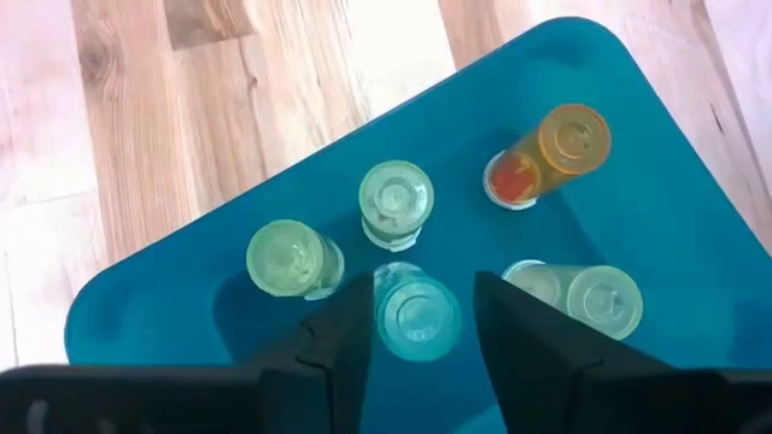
Could you work out the full three-part move from my fingertips to the basket @ (676, 217)?
Estimate: 9.1 centimeters to the right, 0.8 centimeters up and 3.2 centimeters forward.
Could you work out the full three-part move from my fingertips to the teal bottle @ (415, 315)?
Estimate: 0.3 centimeters to the left, 0.7 centimeters down and 0.5 centimeters back.
